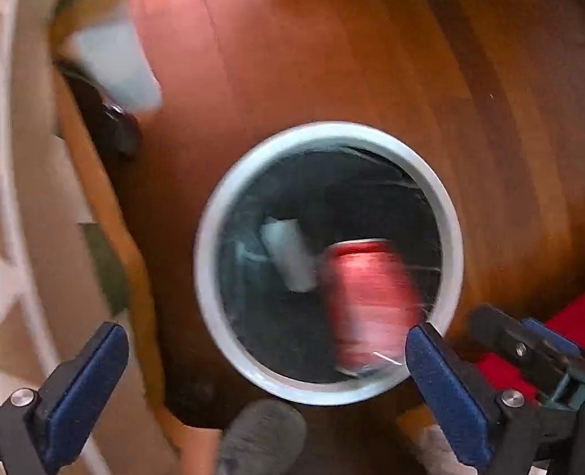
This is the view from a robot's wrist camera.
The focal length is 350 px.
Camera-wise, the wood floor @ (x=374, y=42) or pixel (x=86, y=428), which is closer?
Of the wood floor @ (x=374, y=42) and pixel (x=86, y=428), the one in front from the camera's view is pixel (x=86, y=428).
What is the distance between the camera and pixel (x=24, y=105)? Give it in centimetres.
Relative to the camera, pixel (x=24, y=105) sits at a depth of 14.8 centimetres.
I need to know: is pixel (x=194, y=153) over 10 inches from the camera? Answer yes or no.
yes
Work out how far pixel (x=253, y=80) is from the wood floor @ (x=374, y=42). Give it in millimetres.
The direct distance between pixel (x=253, y=80) and the wood floor @ (x=374, y=42) works out to 262 millimetres.
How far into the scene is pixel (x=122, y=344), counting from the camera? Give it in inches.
Relative to the camera, pixel (x=122, y=344) sits at a depth of 3.9 inches.
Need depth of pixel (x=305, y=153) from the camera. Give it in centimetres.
Pixel (x=305, y=153) appears at a camera distance of 30.6 centimetres.
